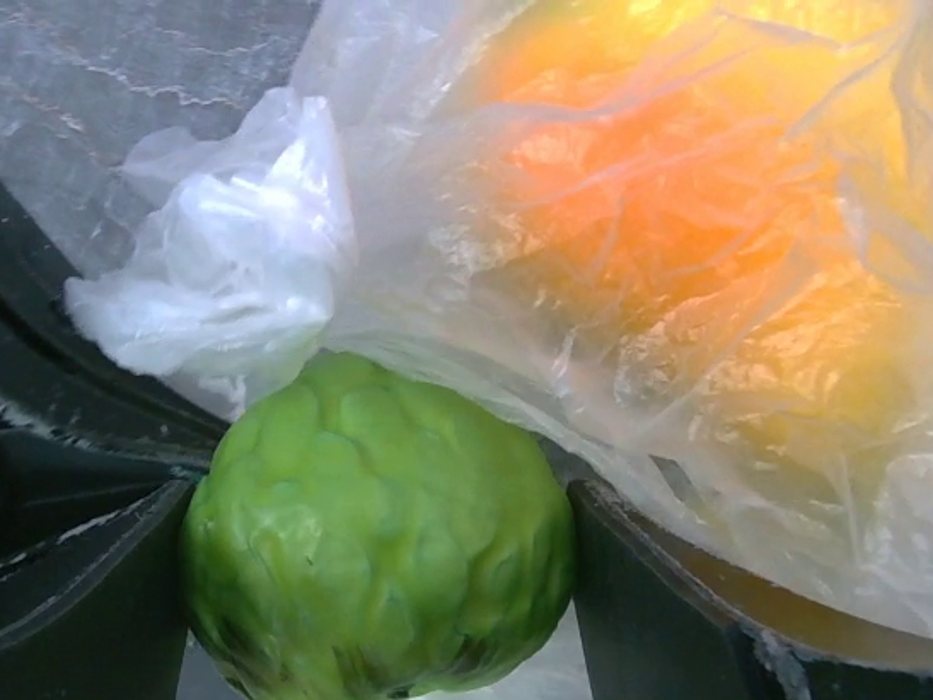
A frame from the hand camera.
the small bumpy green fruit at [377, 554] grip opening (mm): 64
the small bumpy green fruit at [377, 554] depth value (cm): 10.7
